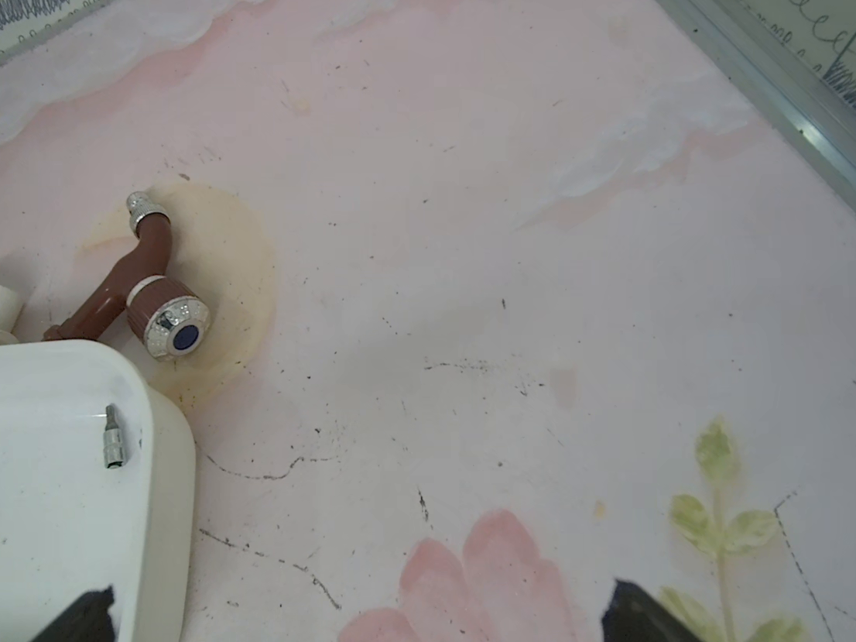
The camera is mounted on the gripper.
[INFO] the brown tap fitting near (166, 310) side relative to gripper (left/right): left
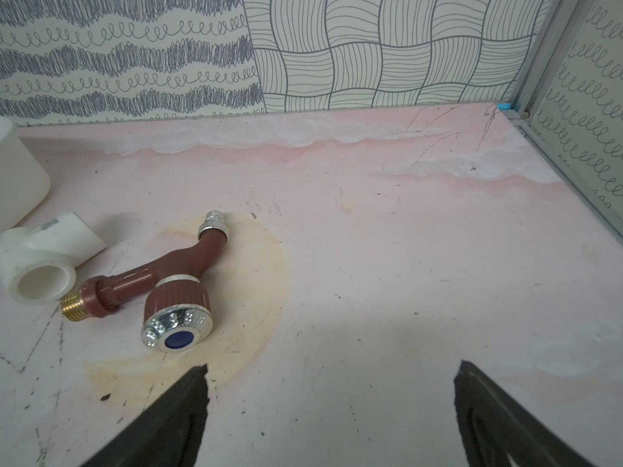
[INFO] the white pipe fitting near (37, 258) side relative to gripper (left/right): left
